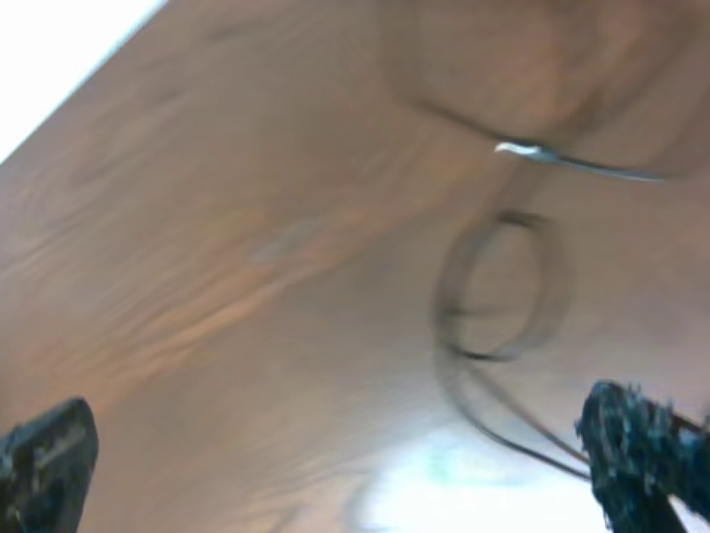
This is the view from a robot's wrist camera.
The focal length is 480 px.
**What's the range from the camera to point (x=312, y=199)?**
Roughly 443 mm.

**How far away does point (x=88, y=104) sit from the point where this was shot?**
Roughly 539 mm.

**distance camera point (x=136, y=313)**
Roughly 514 mm.

